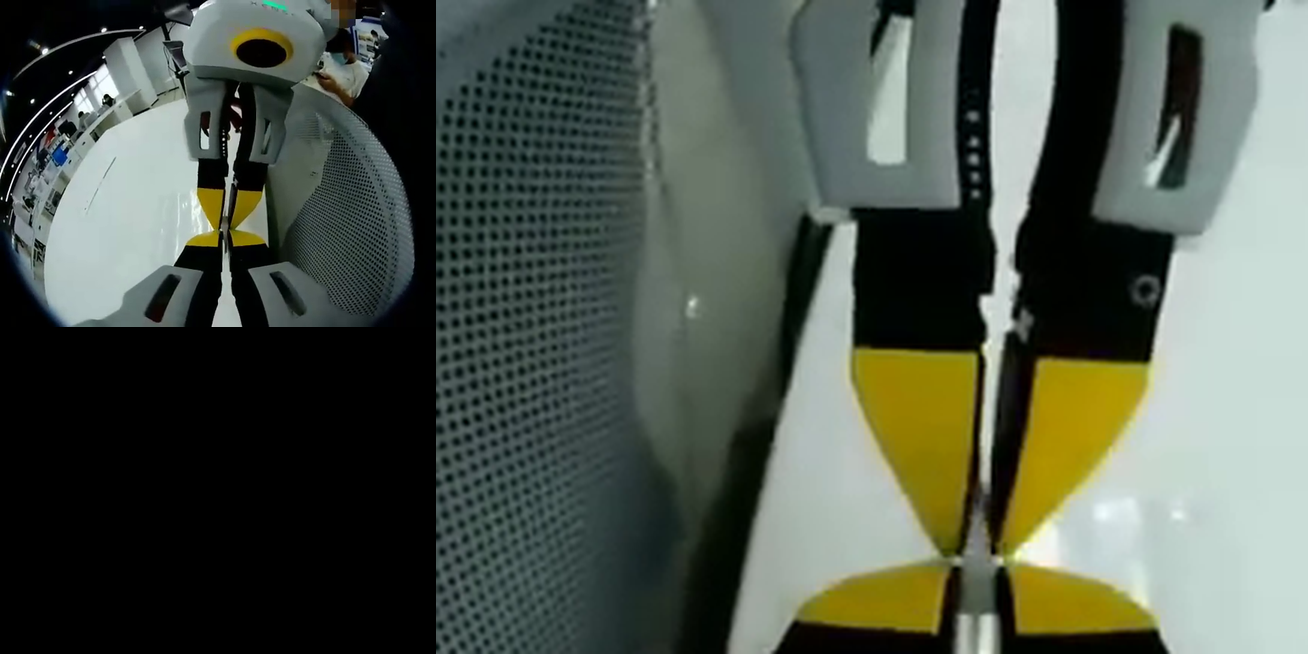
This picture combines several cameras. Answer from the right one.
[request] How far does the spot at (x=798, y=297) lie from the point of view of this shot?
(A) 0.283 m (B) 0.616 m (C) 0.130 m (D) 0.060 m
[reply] (A)
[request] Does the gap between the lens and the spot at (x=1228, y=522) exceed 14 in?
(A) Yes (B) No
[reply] (B)
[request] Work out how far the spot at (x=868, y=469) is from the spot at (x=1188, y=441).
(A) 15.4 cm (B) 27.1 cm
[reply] (A)
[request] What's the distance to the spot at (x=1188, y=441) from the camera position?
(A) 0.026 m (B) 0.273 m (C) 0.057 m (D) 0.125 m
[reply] (B)
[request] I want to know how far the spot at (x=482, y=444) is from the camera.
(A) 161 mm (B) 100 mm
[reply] (A)
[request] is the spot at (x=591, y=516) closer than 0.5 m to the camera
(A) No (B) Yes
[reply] (B)
